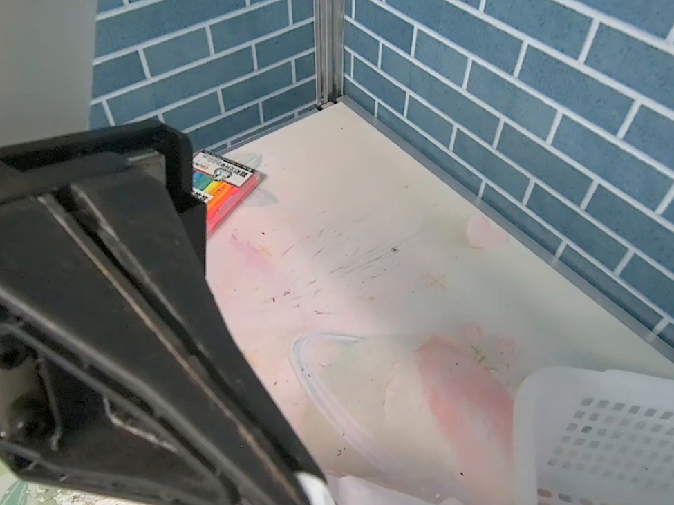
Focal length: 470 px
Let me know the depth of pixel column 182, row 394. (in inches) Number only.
3.2
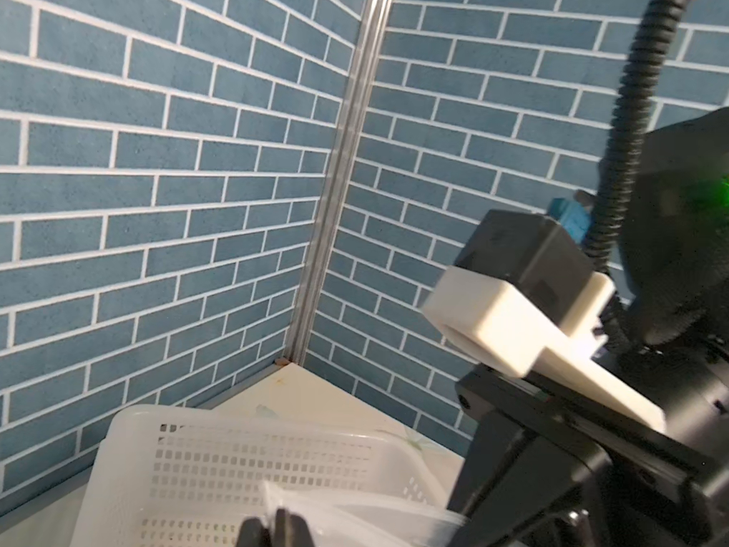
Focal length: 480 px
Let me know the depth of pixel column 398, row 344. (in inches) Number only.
34.6
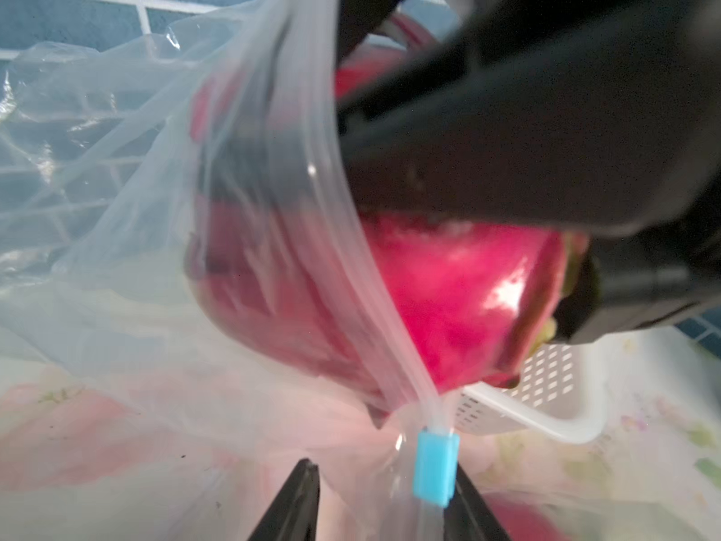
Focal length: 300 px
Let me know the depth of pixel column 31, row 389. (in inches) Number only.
9.4
